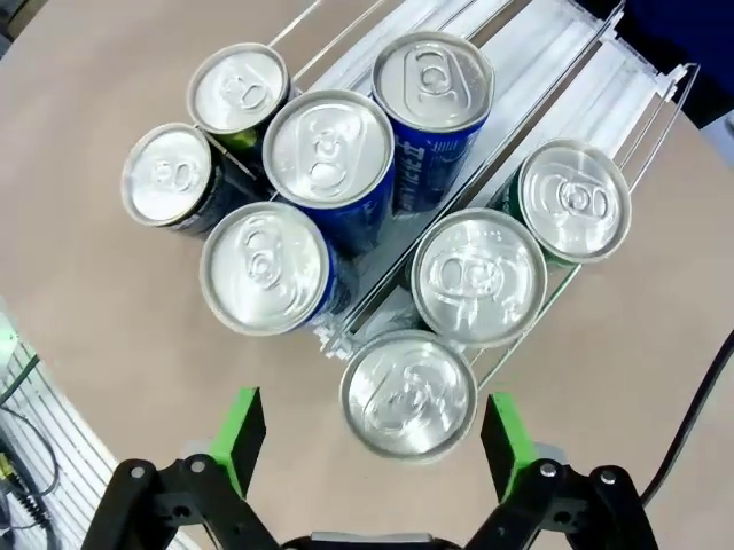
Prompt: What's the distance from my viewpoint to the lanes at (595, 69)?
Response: roughly 283 mm

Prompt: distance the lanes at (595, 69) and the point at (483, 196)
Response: roughly 167 mm

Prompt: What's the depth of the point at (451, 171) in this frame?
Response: roughly 204 mm

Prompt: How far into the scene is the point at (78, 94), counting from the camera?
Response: roughly 324 mm

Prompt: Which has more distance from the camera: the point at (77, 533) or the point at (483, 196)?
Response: the point at (77, 533)

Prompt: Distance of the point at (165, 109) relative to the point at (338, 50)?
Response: roughly 160 mm

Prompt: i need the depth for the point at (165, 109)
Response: roughly 314 mm

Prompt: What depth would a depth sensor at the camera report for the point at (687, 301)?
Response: roughly 275 mm

